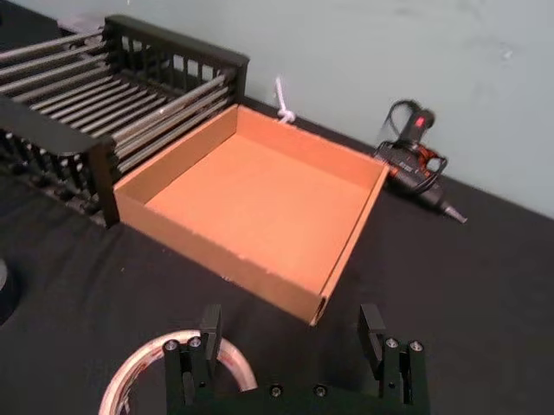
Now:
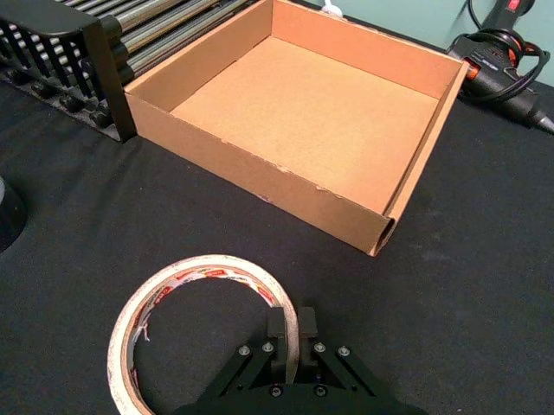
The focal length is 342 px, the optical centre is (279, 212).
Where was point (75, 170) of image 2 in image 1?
[65, 253]
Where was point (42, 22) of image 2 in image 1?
[57, 145]
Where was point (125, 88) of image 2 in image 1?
[114, 186]
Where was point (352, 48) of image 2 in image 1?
[301, 148]
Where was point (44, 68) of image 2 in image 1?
[44, 166]
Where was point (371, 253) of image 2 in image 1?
[312, 323]
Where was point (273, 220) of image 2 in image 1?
[233, 296]
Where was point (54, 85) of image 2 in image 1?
[51, 178]
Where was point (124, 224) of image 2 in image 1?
[107, 301]
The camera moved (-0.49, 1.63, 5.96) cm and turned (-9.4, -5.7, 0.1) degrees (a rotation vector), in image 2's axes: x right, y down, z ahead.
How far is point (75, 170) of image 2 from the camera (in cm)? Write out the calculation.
Match in image 1: (65, 253)
Lens distortion: small
Corrected for the turn = (65, 253) rotated by (9.4, 5.7, -0.1) degrees = (111, 196)
Shift in x = 111 - 75 = 36 px
Pixels from centre = 111 - 279 = -168 px
Depth = (focal length × move right - pixels from centre × move ahead) / shift = (342 × (-0.49) - (-168) × 5.96) / 36 = (-167.58 - (-1001.28)) / 36 = 833.7 / 36 = 23.2 cm
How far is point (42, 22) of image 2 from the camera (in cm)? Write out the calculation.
Match in image 1: (57, 145)
Lens distortion: small
Corrected for the turn = (57, 145) rotated by (9.4, 5.7, -0.1) degrees = (94, 90)
Shift in y = 90 - 22 = 68 px
Pixels from centre = 90 - 212 = -122 px
Depth = (focal length × move down - pixels from centre × move ahead) / shift = (342 × 1.63 - (-122) × 5.96) / 68 = (557.46 - (-727.12)) / 68 = 1284.58 / 68 = 18.9 cm
